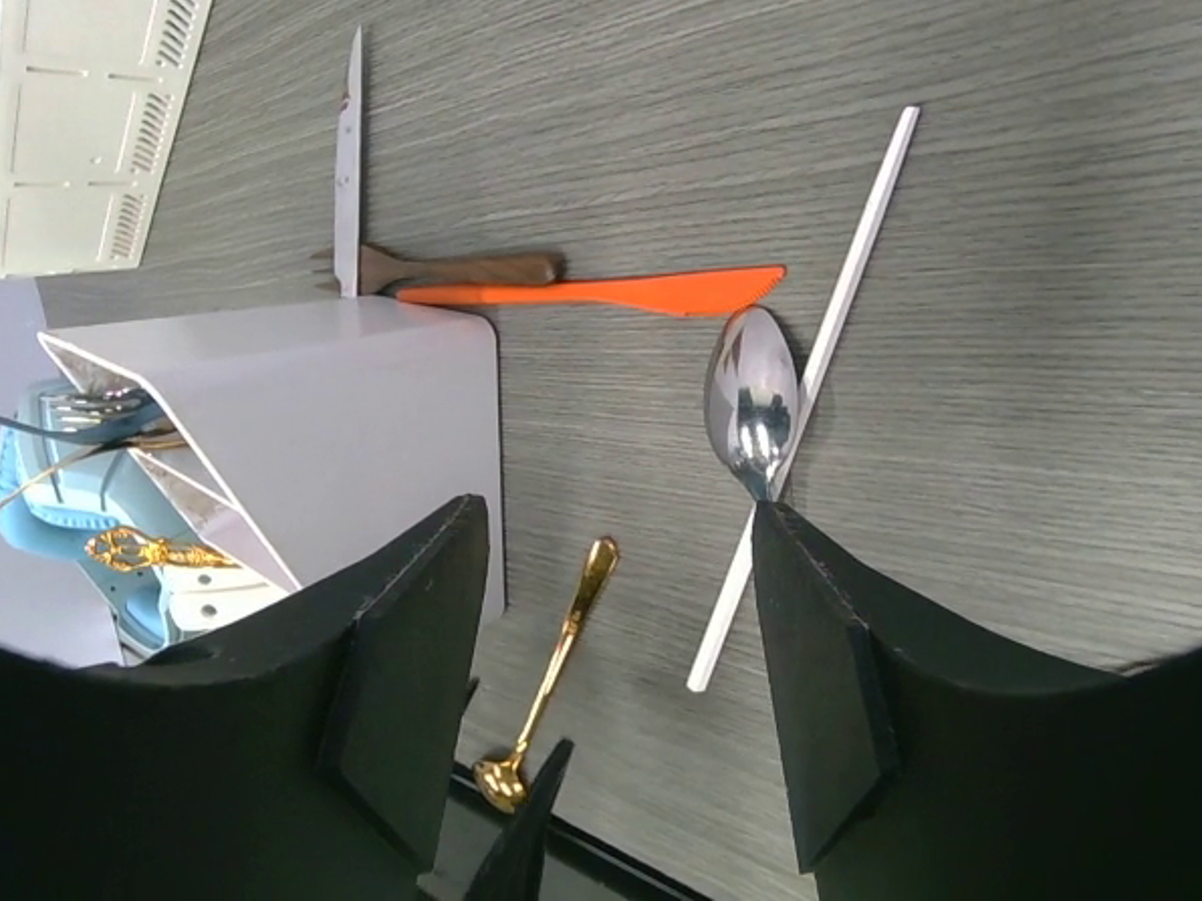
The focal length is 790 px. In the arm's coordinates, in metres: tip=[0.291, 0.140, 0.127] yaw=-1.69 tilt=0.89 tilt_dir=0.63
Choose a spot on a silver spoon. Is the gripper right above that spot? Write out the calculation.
Silver spoon: pixel (751, 396)
Where the gripper would land: (863, 404)
Offset right in the picture ≈ -0.033 m
Offset up in the picture ≈ -0.002 m
Picture right, in the arm's axes = (cos(yaw), sin(yaw)) = (cos(-1.69), sin(-1.69)) = (-0.119, -0.993)
Picture up, in the arm's axes = (-sin(yaw), cos(yaw)) = (0.993, -0.119)
Move = offset right × picture right + offset up × picture up = -0.033 × (-0.119, -0.993) + (-0.002) × (0.993, -0.119) = (0.002, 0.033) m
Goal = tip + move = (0.291, 0.140) + (0.002, 0.033) = (0.293, 0.173) m
Length of the move = √(0.002² + 0.033²) = 0.033 m
Lined up (within 0.02 m)? 0.033 ≥ 0.02, so no
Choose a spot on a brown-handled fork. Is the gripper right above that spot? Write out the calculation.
Brown-handled fork: pixel (535, 267)
Where the gripper would land: (863, 404)
Offset right in the picture ≈ -0.126 m
Offset up in the picture ≈ 0.032 m
Picture right, in the arm's axes = (cos(yaw), sin(yaw)) = (cos(-1.69), sin(-1.69)) = (-0.119, -0.993)
Picture up, in the arm's axes = (-sin(yaw), cos(yaw)) = (0.993, -0.119)
Move = offset right × picture right + offset up × picture up = -0.126 × (-0.119, -0.993) + 0.032 × (0.993, -0.119) = (0.047, 0.121) m
Goal = tip + move = (0.291, 0.140) + (0.047, 0.121) = (0.338, 0.261) m
Length of the move = √(0.047² + 0.121²) = 0.130 m
Lined up (within 0.02 m)? 0.130 ≥ 0.02, so no
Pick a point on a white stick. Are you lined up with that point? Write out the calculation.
White stick: pixel (872, 220)
Where the gripper would land: (863, 404)
Offset right in the picture ≈ 0.000 m
Offset up in the picture ≈ 0.052 m
Picture right, in the arm's axes = (cos(yaw), sin(yaw)) = (cos(-1.69), sin(-1.69)) = (-0.119, -0.993)
Picture up, in the arm's axes = (-sin(yaw), cos(yaw)) = (0.993, -0.119)
Move = offset right × picture right + offset up × picture up = 0.000 × (-0.119, -0.993) + 0.052 × (0.993, -0.119) = (0.052, -0.006) m
Goal = tip + move = (0.291, 0.140) + (0.052, -0.006) = (0.343, 0.134) m
Length of the move = √(0.052² + (-0.006)²) = 0.052 m
Lined up (within 0.02 m)? 0.052 ≥ 0.02, so no
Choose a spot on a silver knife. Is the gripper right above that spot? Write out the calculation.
Silver knife: pixel (351, 105)
Where the gripper would land: (863, 404)
Offset right in the picture ≈ -0.238 m
Offset up in the picture ≈ 0.096 m
Picture right, in the arm's axes = (cos(yaw), sin(yaw)) = (cos(-1.69), sin(-1.69)) = (-0.119, -0.993)
Picture up, in the arm's axes = (-sin(yaw), cos(yaw)) = (0.993, -0.119)
Move = offset right × picture right + offset up × picture up = -0.238 × (-0.119, -0.993) + 0.096 × (0.993, -0.119) = (0.124, 0.225) m
Goal = tip + move = (0.291, 0.140) + (0.124, 0.225) = (0.415, 0.365) m
Length of the move = √(0.124² + 0.225²) = 0.257 m
Lined up (within 0.02 m)? 0.257 ≥ 0.02, so no
